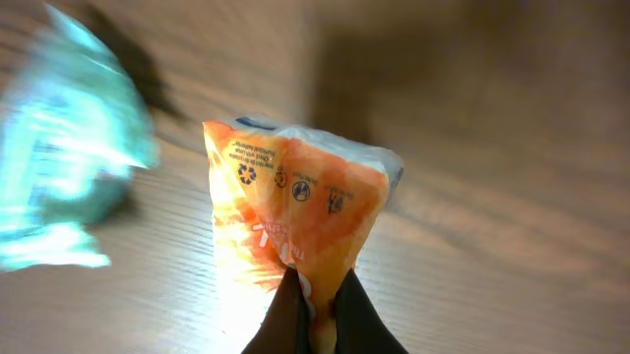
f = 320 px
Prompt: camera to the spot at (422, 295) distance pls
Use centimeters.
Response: 16.8 centimeters.

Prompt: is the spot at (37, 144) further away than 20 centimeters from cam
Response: Nope.

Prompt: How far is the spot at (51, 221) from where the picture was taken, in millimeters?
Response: 142 millimeters.

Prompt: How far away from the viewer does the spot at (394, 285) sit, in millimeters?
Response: 169 millimeters.

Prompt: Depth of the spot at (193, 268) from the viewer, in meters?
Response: 0.179 meters.

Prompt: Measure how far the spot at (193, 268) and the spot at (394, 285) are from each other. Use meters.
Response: 0.111 meters.

